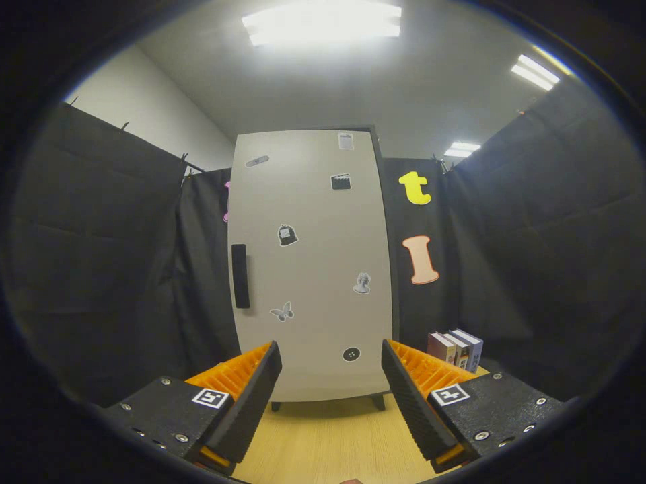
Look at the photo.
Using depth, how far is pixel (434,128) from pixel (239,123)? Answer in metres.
2.54m

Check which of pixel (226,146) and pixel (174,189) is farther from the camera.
pixel (226,146)

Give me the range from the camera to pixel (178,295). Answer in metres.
0.96m

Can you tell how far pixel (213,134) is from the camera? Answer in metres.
2.15m

